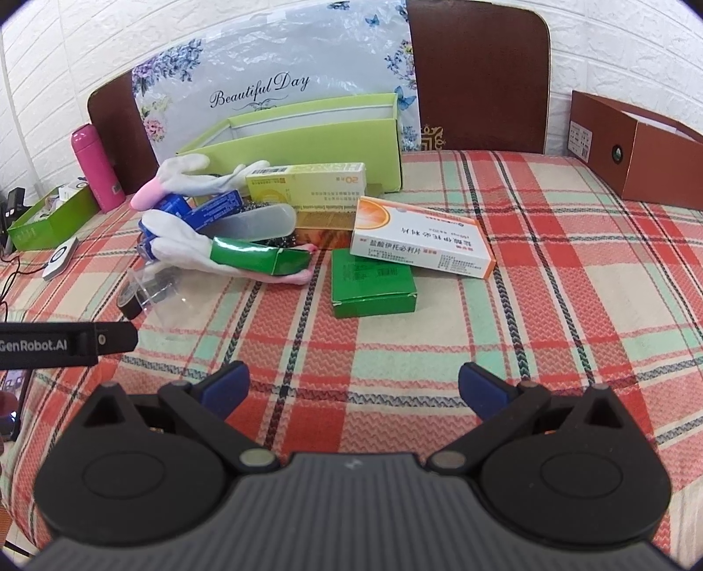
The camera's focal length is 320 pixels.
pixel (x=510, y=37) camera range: 322 mm
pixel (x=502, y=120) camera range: 412 mm
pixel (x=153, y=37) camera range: 369 mm
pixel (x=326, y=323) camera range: 237 mm
